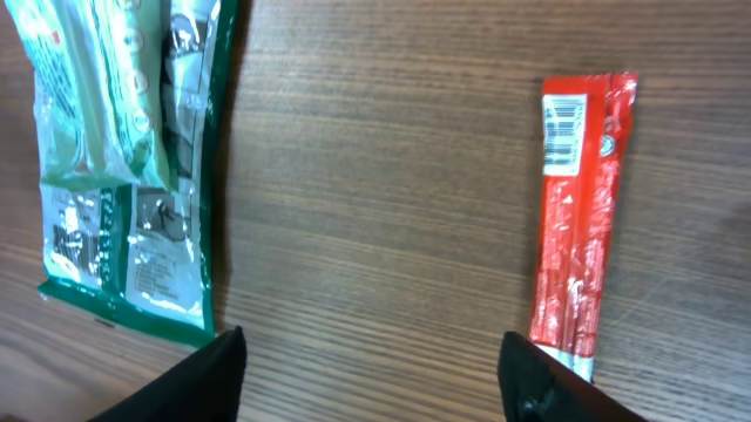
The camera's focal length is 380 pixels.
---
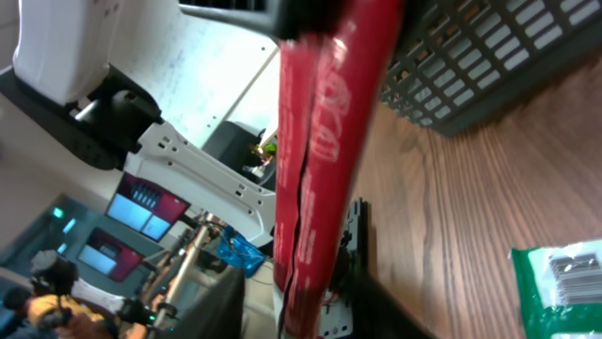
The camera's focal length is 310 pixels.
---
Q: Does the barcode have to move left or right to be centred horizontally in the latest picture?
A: left
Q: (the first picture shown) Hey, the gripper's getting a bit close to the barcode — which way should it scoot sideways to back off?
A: left
